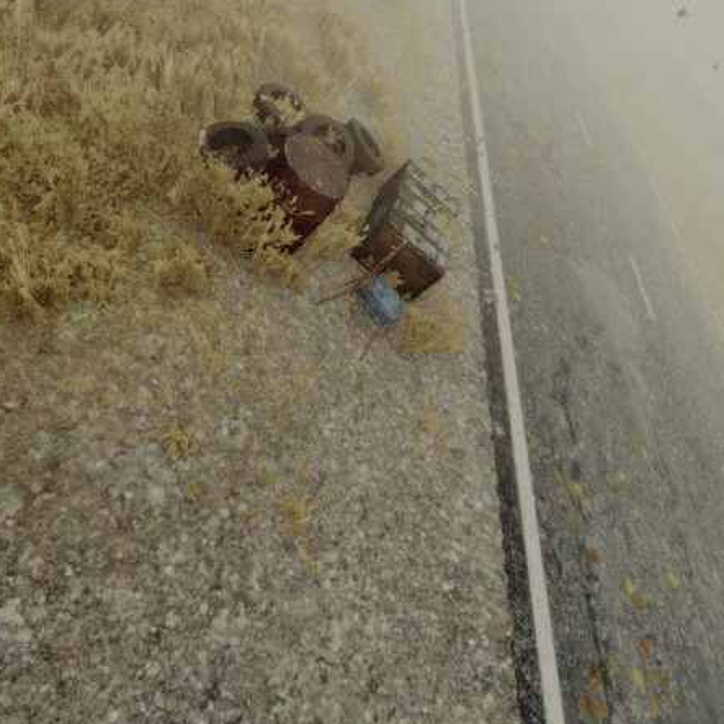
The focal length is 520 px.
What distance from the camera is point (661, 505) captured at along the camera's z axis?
232 inches

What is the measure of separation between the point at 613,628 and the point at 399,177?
4.47 meters

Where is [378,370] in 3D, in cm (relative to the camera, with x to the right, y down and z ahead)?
(13, 5, 448)

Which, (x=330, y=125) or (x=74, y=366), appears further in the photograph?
(x=330, y=125)

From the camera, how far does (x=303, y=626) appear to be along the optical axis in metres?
3.14

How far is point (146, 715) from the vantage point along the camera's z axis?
2500 millimetres

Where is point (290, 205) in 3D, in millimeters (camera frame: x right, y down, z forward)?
(-527, -1153, 3725)

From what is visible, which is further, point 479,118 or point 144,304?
point 479,118

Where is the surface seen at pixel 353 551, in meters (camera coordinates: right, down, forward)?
(-0.06, 1.24, 3.56)

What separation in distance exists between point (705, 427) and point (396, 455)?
5.86 meters

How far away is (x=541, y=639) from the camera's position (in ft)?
13.3

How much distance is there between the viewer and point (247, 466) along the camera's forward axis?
11.0ft

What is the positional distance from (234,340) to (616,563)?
398cm

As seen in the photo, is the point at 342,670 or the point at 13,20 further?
the point at 13,20

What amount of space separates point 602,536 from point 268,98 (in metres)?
5.22

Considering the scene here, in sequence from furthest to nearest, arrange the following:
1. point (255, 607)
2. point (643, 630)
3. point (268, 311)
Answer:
point (643, 630)
point (268, 311)
point (255, 607)

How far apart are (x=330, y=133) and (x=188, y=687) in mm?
4498

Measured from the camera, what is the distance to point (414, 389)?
466cm

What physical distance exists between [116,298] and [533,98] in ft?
33.5

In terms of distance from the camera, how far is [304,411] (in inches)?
150

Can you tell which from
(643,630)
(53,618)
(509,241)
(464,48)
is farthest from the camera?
(464,48)

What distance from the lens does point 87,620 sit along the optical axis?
2.51m

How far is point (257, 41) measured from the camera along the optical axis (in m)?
5.39
